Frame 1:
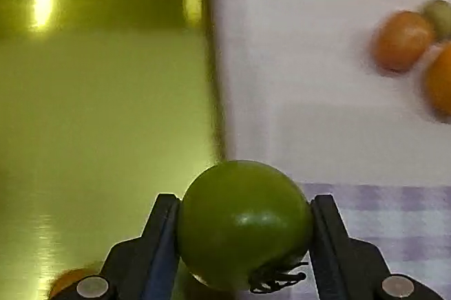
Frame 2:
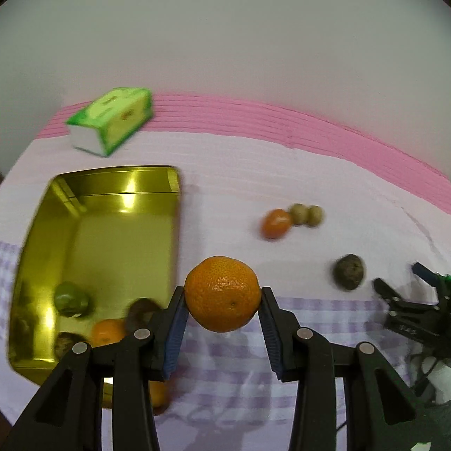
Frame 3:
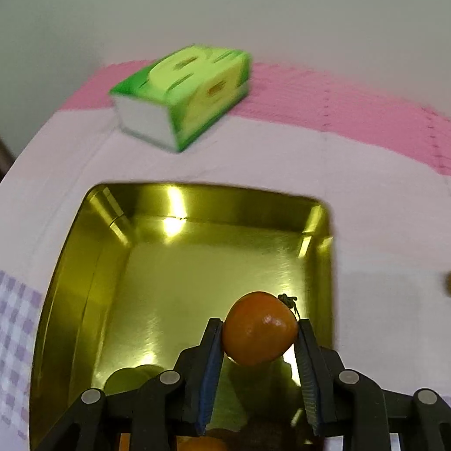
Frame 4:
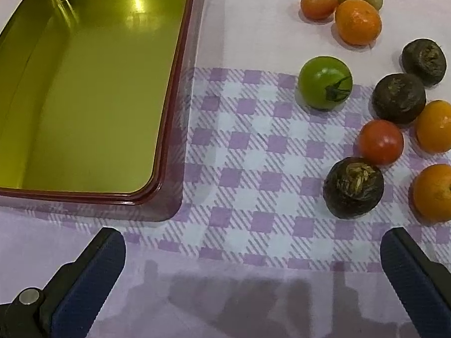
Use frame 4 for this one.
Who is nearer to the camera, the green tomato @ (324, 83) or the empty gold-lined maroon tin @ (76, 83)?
the green tomato
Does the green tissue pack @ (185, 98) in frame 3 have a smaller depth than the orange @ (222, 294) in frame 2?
no
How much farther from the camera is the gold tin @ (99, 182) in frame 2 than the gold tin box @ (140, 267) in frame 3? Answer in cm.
3.4 centimeters
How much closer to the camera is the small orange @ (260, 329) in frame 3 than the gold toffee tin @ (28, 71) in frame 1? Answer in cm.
10.5 centimeters
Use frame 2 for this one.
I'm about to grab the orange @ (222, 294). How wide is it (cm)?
approximately 4.0 centimeters
